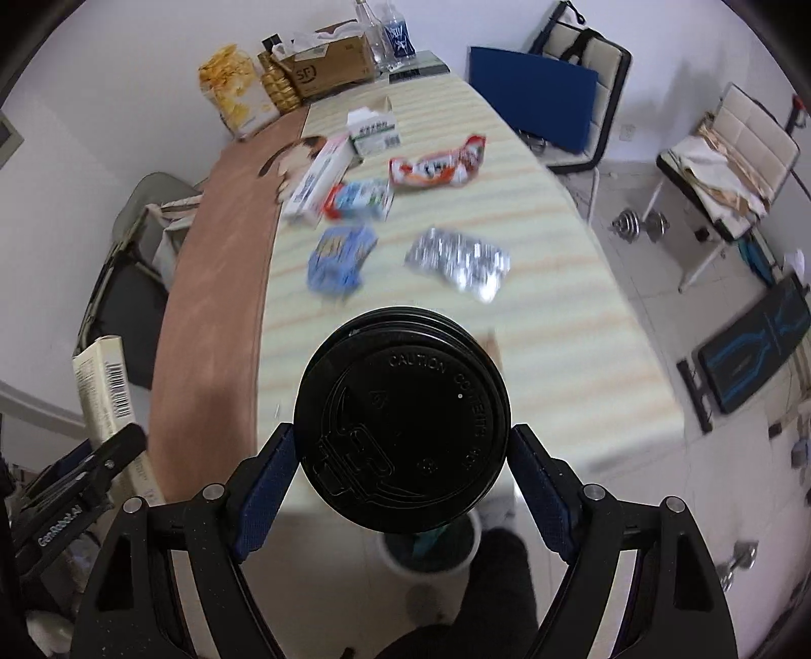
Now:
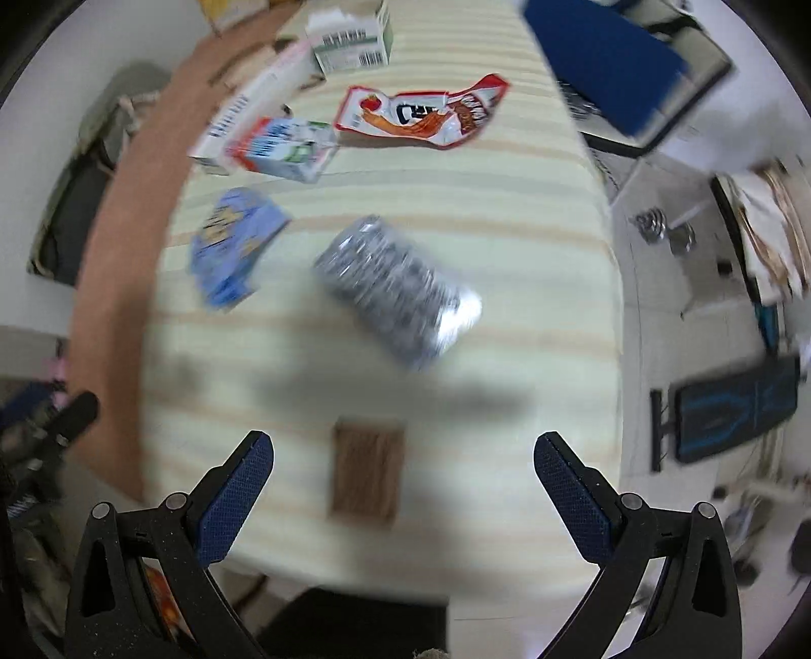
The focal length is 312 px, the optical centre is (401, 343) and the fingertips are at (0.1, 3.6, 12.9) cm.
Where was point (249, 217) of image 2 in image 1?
[355, 236]
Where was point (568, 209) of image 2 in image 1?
[540, 198]
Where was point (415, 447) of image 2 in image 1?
[503, 342]
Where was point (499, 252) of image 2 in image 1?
[510, 228]
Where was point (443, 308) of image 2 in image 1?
[491, 261]
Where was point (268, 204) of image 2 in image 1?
[365, 228]
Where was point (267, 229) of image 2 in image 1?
[368, 244]
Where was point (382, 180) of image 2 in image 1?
[428, 210]
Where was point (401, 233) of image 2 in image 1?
[452, 231]
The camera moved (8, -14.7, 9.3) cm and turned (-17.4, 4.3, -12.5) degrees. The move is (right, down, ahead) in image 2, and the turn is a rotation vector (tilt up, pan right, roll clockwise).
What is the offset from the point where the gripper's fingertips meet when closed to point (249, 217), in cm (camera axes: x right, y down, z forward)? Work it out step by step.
In image 1: (355, 236)
Lens distortion: too large to triangulate
Depth ≈ 23.8 cm
Right of the camera ≈ -13.5 cm
Down from the camera ≈ -11.2 cm
From the fingertips = (right, down, depth) - fingertips = (-13.5, -11.2, 23.8) - (0.1, 3.6, 12.9) = (-13.6, -14.8, 10.9) cm
If I closed now, would that point be between the fingertips? no
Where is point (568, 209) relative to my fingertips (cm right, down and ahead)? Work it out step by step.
In image 1: (540, 198)
Lens distortion: too large to triangulate
Depth ≈ 21.8 cm
Right of the camera ≈ 14.1 cm
Down from the camera ≈ -11.2 cm
From the fingertips = (right, down, depth) - fingertips = (14.1, -11.2, 21.8) - (0.1, 3.6, 12.9) = (14.0, -14.8, 8.9) cm
If I closed now, would that point be between the fingertips? no
